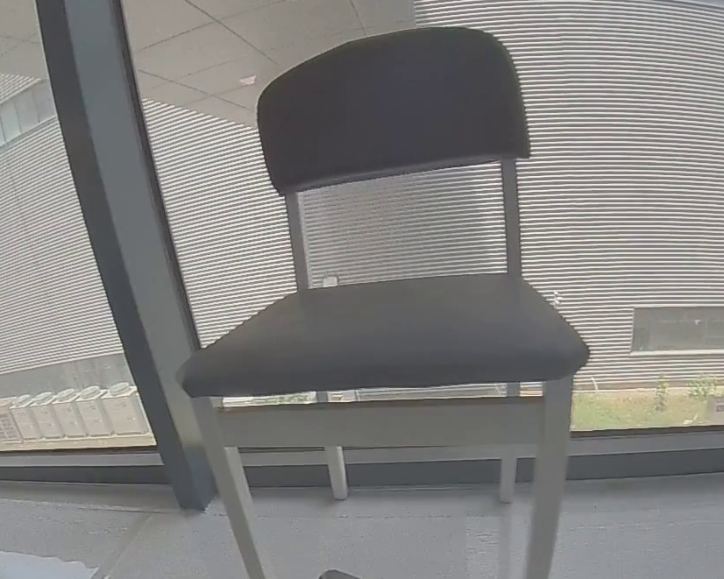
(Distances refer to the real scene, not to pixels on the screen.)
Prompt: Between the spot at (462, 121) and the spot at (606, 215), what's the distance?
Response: 35.2 cm

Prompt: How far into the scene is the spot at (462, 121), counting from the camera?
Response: 64.9 cm

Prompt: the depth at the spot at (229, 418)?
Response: 42.7 cm

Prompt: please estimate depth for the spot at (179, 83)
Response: 82.4 cm

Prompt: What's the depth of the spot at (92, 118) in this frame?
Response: 70.2 cm

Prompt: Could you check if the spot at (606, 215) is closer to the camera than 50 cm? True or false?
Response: false

